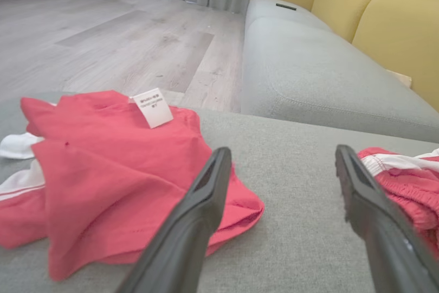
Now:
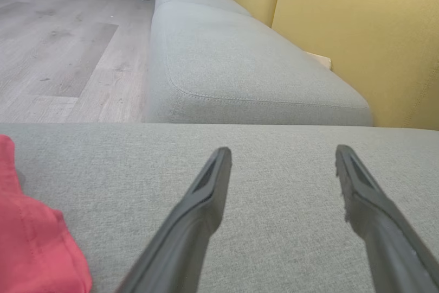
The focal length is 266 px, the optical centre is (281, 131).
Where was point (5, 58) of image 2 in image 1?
[131, 56]
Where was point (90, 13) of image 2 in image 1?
[192, 23]
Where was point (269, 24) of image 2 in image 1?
[350, 40]
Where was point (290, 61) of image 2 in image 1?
[372, 77]
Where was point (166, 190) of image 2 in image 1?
[289, 163]
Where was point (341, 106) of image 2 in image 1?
[420, 123]
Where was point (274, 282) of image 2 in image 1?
hidden
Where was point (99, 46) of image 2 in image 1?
[199, 51]
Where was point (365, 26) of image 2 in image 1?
out of view
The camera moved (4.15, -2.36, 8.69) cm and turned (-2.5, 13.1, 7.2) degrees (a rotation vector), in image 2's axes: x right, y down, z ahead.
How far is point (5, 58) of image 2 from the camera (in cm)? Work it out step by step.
Same point in image 1: (131, 56)
Lens distortion: too large to triangulate
Estimated depth ~ 110.2 cm
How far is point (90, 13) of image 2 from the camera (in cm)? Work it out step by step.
Same point in image 1: (192, 23)
Lens distortion: too large to triangulate
Estimated depth ~ 202.6 cm
